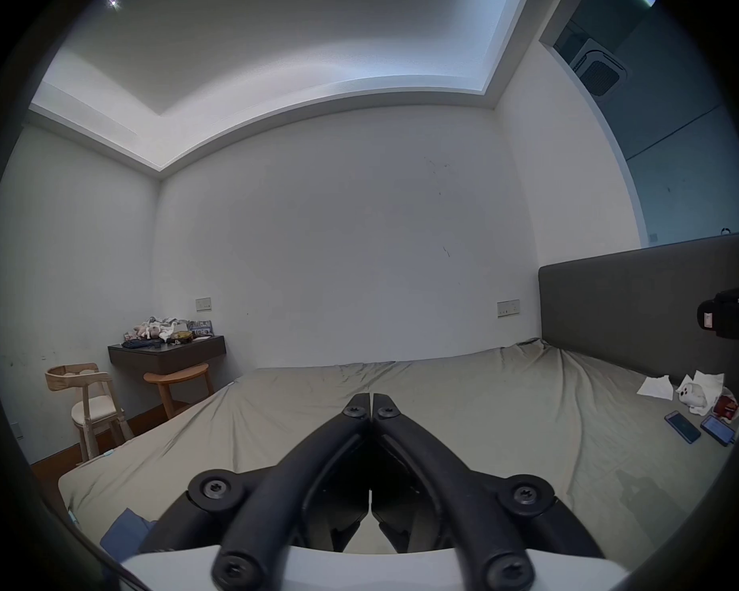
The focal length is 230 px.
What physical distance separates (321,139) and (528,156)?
4.842 ft

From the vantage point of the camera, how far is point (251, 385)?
1098 millimetres

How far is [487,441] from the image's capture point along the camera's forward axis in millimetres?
489

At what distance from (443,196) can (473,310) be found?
75.0 cm

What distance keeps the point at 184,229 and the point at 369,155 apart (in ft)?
5.409

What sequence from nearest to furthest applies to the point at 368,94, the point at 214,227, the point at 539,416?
the point at 539,416 < the point at 368,94 < the point at 214,227

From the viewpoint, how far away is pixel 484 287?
4.314 ft

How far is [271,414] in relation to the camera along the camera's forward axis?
77.6cm

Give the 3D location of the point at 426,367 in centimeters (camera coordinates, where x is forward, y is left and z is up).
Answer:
(118.8, -31.3, -39.7)

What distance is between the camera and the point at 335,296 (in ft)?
4.557

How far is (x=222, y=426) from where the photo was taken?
25.53 inches

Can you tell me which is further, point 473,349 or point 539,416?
point 473,349

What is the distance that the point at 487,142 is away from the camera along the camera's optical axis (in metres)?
1.297

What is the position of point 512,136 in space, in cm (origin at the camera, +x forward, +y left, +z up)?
(120.9, -106.2, 119.3)

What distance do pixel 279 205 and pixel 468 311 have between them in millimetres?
1433

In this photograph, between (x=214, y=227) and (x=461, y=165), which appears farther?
(x=214, y=227)

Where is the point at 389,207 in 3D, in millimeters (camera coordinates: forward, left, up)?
(1358, -124, 552)

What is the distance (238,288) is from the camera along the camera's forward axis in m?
1.445

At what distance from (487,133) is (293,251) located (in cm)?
168.3

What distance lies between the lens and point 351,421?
80 mm

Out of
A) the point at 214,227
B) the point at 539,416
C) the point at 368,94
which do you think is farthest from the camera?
the point at 214,227

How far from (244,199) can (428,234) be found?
1346mm
